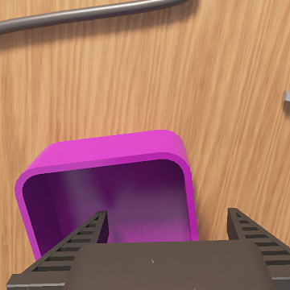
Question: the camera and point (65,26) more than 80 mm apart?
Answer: Yes.

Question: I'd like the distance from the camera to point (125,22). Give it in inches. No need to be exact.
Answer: 6

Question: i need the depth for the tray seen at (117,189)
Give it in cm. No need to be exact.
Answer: 17

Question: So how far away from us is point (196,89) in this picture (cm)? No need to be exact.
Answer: 15

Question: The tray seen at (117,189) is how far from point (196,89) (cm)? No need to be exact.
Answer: 6

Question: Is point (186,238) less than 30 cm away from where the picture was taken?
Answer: Yes.

